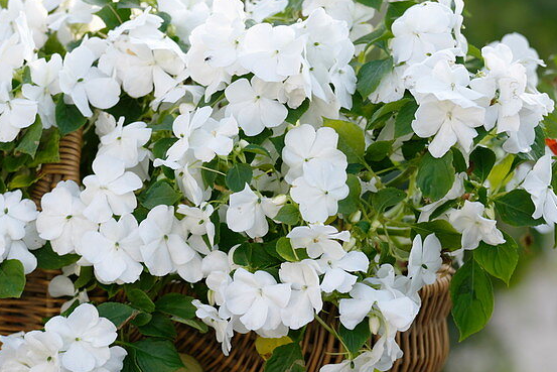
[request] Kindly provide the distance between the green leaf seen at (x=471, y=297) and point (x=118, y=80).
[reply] 0.3 meters
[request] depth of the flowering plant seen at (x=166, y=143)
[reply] 1.4 meters
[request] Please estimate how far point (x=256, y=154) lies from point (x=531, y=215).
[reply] 0.2 meters
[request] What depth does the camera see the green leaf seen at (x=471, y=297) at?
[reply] 1.4 meters
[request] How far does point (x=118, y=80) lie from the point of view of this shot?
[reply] 1.4 meters
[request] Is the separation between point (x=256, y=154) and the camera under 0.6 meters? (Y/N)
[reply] N
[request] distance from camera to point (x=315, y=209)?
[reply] 1.3 meters
